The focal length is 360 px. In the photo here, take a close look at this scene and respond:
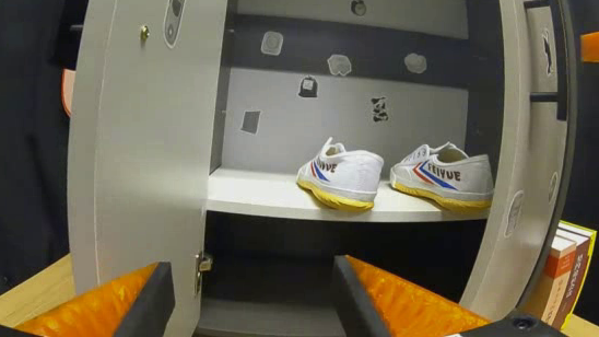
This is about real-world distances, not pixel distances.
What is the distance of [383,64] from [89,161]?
61.2cm

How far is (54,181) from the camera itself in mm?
789

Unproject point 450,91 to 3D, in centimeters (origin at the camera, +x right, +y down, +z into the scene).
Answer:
(31.4, -16.3, 65.5)

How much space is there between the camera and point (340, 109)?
2.121ft

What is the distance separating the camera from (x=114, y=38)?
0.359 ft

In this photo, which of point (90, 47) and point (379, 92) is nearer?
point (90, 47)

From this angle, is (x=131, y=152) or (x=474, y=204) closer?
(x=131, y=152)

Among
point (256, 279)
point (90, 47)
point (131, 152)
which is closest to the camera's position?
point (90, 47)

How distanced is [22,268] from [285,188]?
0.913 meters

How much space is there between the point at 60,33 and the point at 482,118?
1.029 m

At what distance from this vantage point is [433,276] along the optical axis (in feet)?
2.003

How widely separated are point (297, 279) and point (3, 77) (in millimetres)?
883

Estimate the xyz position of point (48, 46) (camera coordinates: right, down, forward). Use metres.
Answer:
(-0.661, -0.340, 0.697)

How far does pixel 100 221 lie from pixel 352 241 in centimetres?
62.3

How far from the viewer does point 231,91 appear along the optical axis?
619mm

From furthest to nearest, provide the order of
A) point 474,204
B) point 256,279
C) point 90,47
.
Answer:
point 256,279 → point 474,204 → point 90,47

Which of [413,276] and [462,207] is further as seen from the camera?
[413,276]

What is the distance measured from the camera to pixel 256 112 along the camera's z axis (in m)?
0.634

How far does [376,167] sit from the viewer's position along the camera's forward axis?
376 mm

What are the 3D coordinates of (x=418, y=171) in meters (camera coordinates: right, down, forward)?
(0.164, 0.009, 0.468)

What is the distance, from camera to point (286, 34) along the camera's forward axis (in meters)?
0.600

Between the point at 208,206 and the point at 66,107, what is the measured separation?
0.651 m

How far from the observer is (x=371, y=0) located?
1.951 ft
